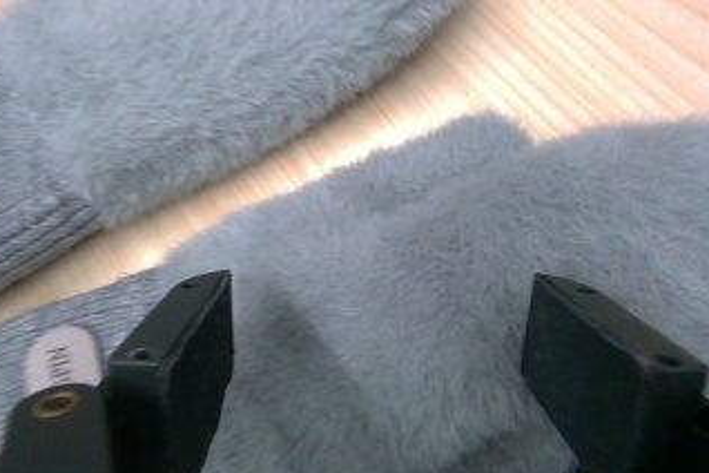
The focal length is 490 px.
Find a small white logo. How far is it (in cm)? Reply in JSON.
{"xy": [65, 362], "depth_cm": 11.3}
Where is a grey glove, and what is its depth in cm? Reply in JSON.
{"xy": [39, 134], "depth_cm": 14.4}
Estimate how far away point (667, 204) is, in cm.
11.8
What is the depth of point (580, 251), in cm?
10.1
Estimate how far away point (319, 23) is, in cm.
15.2
